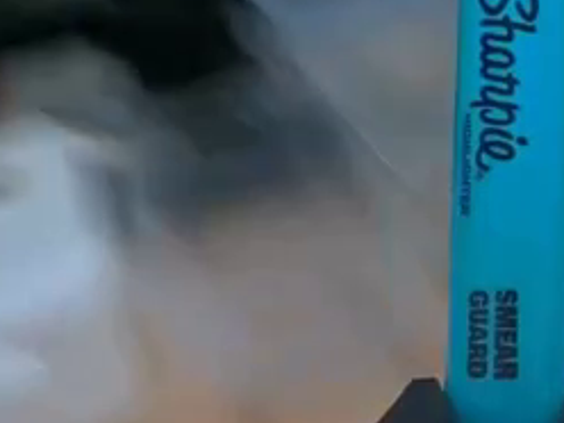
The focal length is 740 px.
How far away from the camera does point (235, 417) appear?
35.8cm

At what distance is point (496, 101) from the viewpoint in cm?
10.1

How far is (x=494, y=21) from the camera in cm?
10.2

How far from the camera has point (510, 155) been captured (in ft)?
0.326

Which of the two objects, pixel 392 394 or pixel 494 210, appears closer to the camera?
pixel 494 210

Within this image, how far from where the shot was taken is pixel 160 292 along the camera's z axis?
45.6 cm

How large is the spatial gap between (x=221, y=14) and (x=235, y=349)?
0.702 ft

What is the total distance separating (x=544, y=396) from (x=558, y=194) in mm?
28

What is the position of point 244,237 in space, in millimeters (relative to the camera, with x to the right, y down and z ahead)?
(-22, 17, 482)

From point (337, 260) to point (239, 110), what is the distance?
0.505 ft

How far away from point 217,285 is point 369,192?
0.380 ft

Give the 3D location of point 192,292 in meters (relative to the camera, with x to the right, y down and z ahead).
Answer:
(-0.051, 0.048, 0.448)

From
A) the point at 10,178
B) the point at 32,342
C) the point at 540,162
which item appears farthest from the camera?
the point at 10,178

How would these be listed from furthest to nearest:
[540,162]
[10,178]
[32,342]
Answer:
[10,178]
[32,342]
[540,162]

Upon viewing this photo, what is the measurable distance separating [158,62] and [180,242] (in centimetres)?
11.5

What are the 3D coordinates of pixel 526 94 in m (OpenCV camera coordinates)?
(0.034, -0.016, 0.100)

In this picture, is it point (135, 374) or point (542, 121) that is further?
point (135, 374)

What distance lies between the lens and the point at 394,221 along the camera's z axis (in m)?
0.460

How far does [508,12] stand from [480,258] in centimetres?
3.5

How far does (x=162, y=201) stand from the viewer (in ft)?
1.717

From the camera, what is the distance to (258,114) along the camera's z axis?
54.0cm

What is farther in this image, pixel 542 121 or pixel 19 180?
pixel 19 180

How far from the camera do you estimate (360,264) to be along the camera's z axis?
434 mm
